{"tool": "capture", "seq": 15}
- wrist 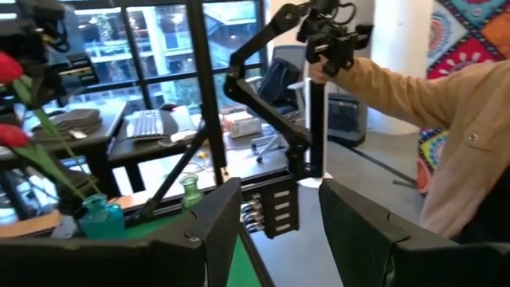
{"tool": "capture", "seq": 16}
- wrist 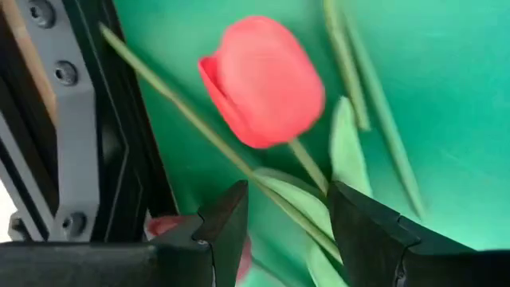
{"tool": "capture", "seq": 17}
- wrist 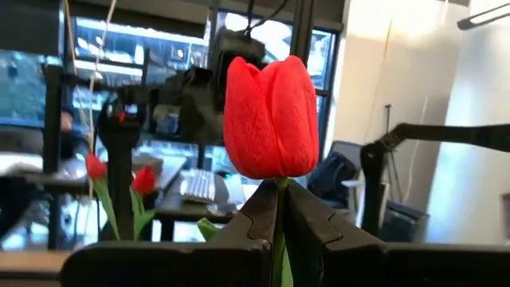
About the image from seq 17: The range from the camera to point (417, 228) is 247 cm.
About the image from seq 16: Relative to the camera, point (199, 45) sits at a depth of 12 cm.
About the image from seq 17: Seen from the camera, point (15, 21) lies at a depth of 261 cm.
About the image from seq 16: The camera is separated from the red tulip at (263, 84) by 10 cm.
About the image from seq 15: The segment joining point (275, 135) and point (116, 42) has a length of 217 cm.
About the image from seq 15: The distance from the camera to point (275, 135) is 320 cm.
